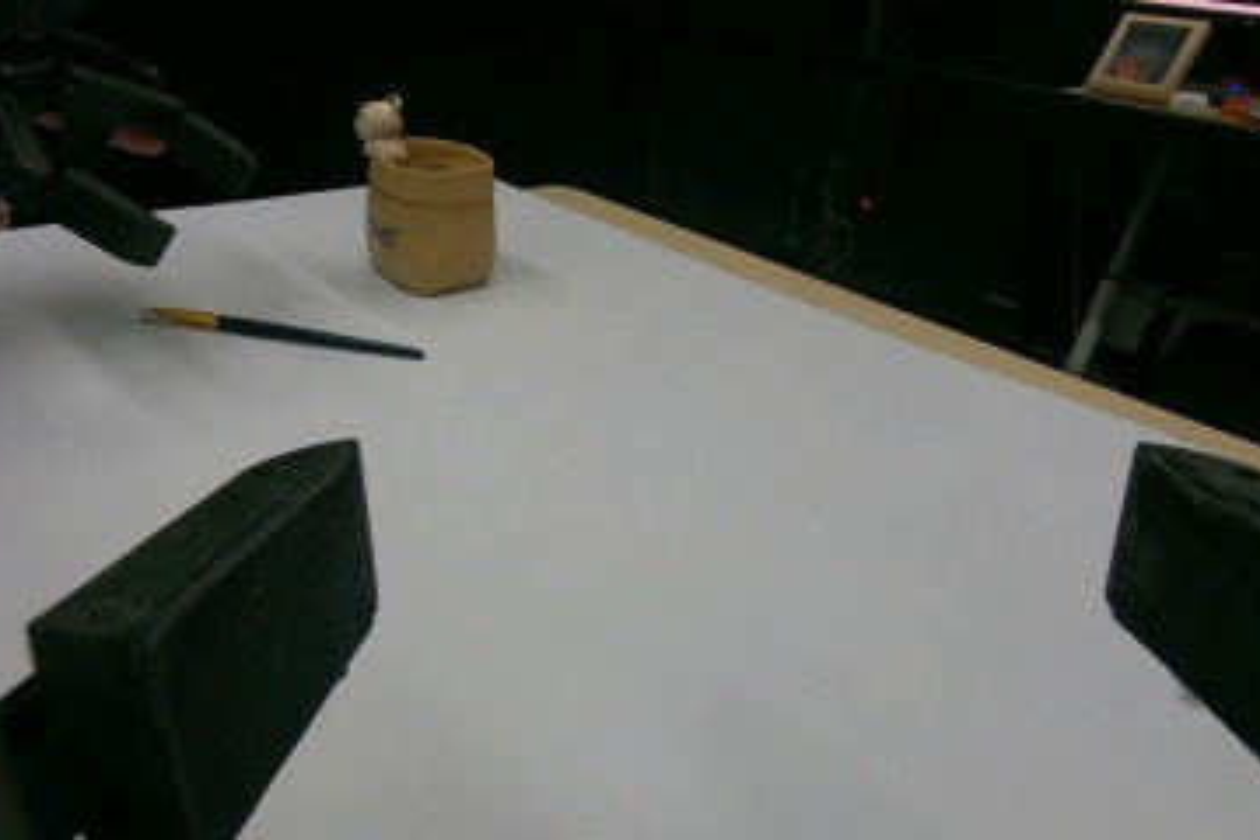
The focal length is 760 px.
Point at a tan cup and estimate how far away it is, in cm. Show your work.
Location: (432, 197)
Edge pixels: (369, 215), (491, 215)
Span in pixels = 491 - 369 = 122 px
True span ≈ 7.1 cm
Distance from the camera = focal length × true span / span in pixels = 760 × 7.1 / 122 = 44.2 cm
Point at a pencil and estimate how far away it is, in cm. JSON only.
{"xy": [194, 320], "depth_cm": 39.3}
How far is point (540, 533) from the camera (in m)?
0.288
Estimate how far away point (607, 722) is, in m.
0.220
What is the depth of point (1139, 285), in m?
1.491
